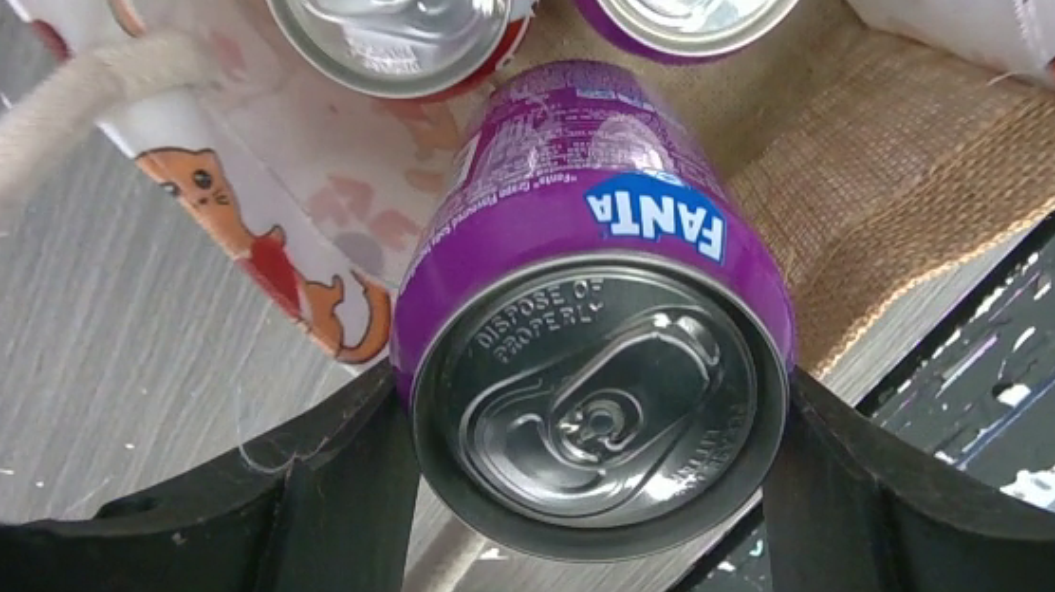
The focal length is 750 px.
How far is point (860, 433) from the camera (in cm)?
10.1
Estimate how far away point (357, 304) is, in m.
0.182
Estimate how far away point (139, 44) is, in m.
0.149
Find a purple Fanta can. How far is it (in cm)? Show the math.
Position in the image: (594, 329)
Edge pixels: (419, 250), (787, 394)
Apparent span = √((787 - 419)² + (394 - 250)²) = 395 px
True span ≈ 6.0 cm
Depth = focal length · true span / apparent span = 750 · 6.0 / 395 = 11.4 cm
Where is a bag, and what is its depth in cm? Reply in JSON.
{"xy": [883, 156], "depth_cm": 19.0}
